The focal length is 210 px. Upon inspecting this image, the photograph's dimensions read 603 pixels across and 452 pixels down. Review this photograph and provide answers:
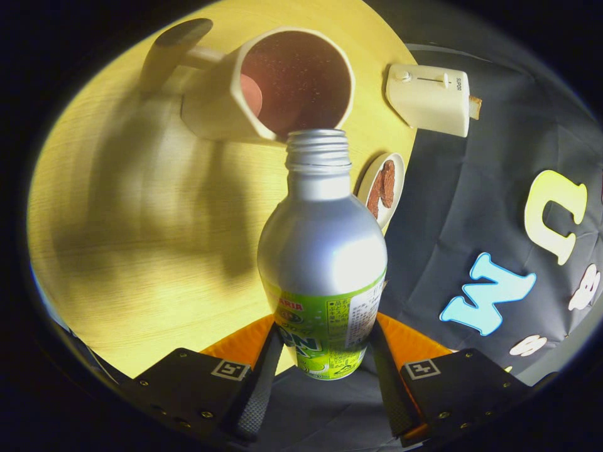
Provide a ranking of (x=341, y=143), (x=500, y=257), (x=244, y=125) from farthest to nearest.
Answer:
(x=500, y=257) → (x=244, y=125) → (x=341, y=143)

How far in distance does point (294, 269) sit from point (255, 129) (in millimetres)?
87

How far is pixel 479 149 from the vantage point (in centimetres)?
42.9

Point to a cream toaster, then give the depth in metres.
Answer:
(429, 97), 0.245 metres

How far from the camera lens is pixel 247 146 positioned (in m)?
0.206

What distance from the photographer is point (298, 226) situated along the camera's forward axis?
0.260 ft

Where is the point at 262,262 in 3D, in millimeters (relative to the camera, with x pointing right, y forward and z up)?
(-18, 89, -18)

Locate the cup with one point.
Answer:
[271,85]

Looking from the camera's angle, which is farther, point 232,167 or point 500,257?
point 500,257

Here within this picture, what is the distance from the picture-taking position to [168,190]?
16.6 centimetres

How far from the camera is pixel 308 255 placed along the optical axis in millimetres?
76

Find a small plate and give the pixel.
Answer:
(396,198)

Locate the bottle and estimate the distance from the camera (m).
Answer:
(321, 263), 0.075 m

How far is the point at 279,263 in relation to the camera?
0.265ft

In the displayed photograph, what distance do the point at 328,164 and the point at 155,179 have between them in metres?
0.168

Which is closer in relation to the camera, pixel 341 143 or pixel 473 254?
pixel 341 143

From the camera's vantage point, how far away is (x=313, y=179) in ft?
0.259

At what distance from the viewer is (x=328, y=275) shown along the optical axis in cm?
7.5

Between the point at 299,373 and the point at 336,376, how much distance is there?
0.790m

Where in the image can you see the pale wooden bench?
(127, 238)

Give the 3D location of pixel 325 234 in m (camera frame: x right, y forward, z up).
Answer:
(0.009, 0.076, -0.004)

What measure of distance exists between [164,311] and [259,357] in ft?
0.648
